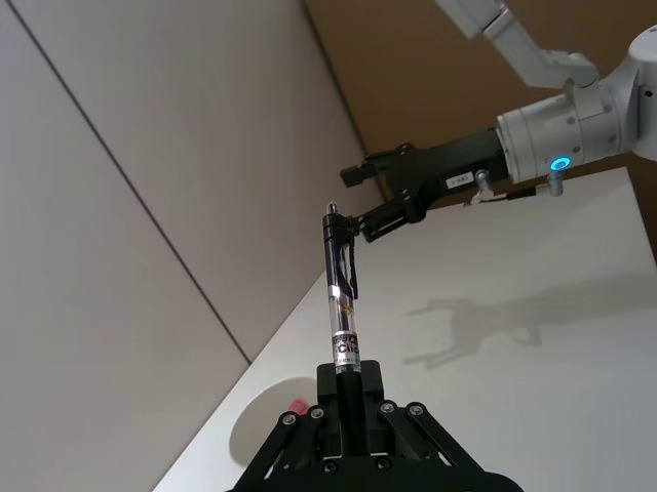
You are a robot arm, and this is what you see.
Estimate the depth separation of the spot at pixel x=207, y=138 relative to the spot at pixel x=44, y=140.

0.173 m

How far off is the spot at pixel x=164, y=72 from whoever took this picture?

0.547 m

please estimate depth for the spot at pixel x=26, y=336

0.384 m

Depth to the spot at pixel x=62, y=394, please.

0.402 m

